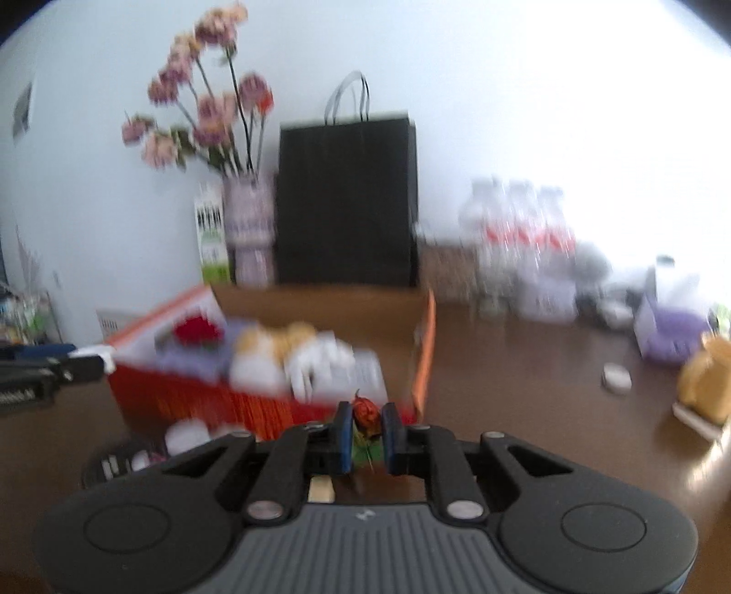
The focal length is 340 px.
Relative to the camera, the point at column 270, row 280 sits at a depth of 700 mm.
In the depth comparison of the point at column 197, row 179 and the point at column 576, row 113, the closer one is the point at column 576, row 113.
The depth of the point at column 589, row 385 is 345 mm.
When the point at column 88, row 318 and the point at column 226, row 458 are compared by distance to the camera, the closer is the point at column 226, row 458.
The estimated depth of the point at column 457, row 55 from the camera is 486 mm.
